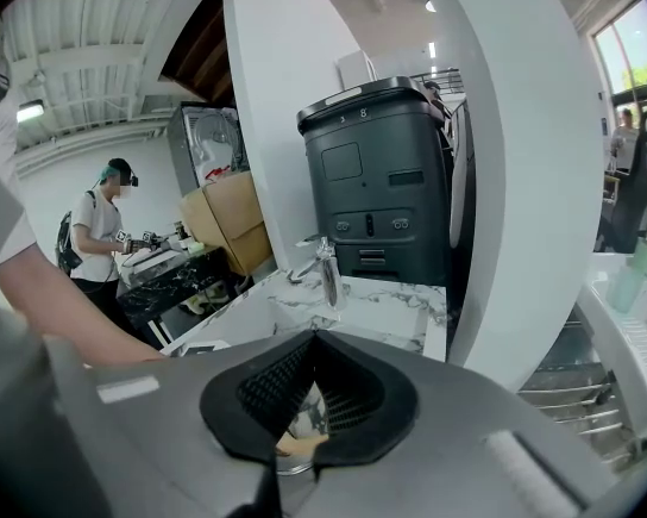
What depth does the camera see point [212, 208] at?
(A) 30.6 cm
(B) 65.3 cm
B
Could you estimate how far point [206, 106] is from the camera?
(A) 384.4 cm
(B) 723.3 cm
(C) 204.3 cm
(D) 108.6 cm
D
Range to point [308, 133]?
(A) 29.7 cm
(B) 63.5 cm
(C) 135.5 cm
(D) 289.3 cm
B
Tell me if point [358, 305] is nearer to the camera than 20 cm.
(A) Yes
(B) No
B
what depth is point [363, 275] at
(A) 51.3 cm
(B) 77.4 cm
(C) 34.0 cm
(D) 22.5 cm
B
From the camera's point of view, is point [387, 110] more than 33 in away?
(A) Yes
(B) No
B
